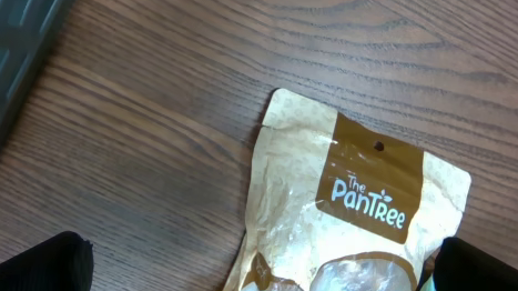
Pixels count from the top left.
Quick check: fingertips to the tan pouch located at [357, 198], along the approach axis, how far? 10.4 cm
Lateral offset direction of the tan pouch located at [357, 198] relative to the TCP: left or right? right
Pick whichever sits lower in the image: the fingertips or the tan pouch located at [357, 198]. the fingertips
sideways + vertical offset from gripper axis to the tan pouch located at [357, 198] right 6.0 cm; down 6.1 cm
